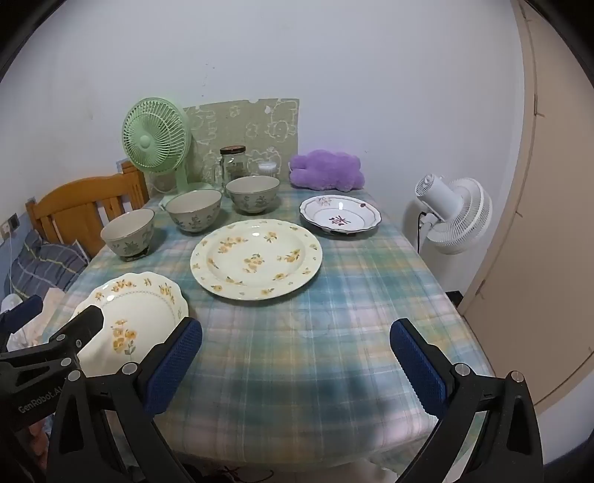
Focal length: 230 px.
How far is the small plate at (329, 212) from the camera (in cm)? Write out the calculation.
True size ≈ 17.3 cm
Opposite edges: (300, 211), (380, 217)
Apparent size = √((380 - 300)² + (217 - 211)²) = 80 px
Distance = focal length × true size / apparent size = 230 × 17.3 / 80 = 49.7 cm
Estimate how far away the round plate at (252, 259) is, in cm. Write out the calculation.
True size ≈ 19.9 cm
Opposite edges: (191, 265), (322, 254)
Apparent size = √((322 - 191)² + (265 - 254)²) = 131 px
Distance = focal length × true size / apparent size = 230 × 19.9 / 131 = 34.9 cm
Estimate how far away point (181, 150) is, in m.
0.468
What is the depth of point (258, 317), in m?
0.286
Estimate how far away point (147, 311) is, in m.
0.267
